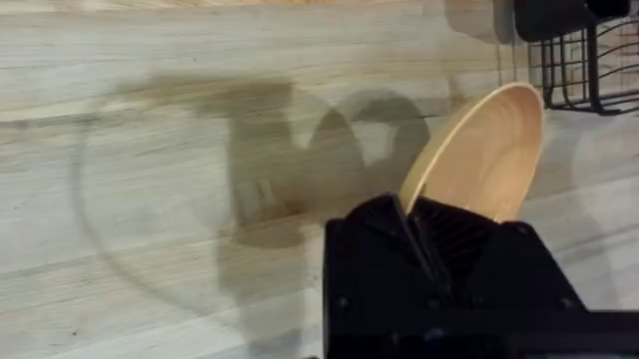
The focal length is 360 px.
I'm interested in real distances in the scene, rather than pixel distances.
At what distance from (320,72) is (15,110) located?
294 mm

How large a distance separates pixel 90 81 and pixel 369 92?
0.289 m

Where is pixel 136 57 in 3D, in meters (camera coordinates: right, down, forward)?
(-0.175, -0.122, 0.353)

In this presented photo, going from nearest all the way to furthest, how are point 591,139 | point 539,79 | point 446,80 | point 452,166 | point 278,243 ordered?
1. point 452,166
2. point 278,243
3. point 446,80
4. point 539,79
5. point 591,139

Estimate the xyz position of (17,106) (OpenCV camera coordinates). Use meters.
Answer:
(-0.271, -0.070, 0.329)

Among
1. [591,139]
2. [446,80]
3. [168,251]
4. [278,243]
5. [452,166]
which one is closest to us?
[452,166]

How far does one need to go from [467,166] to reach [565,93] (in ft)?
1.318

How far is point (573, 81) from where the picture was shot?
0.513 meters

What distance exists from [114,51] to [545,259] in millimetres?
382

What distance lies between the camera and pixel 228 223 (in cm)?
39.6

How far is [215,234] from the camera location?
1.290ft

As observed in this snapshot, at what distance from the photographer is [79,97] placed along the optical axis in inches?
13.48

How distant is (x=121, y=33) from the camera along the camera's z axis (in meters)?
0.347

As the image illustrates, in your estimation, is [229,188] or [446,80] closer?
[229,188]

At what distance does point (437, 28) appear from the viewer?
443mm

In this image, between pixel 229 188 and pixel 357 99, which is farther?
pixel 357 99

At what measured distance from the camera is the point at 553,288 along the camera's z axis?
0.126 m

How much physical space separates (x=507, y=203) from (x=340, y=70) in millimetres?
240

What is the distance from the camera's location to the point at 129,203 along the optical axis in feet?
1.198

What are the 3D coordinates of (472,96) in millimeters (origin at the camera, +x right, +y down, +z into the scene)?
(201, -112, 468)

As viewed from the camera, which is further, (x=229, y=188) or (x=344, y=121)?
(x=344, y=121)

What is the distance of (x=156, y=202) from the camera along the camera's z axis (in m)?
0.372

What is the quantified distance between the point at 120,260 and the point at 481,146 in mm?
349
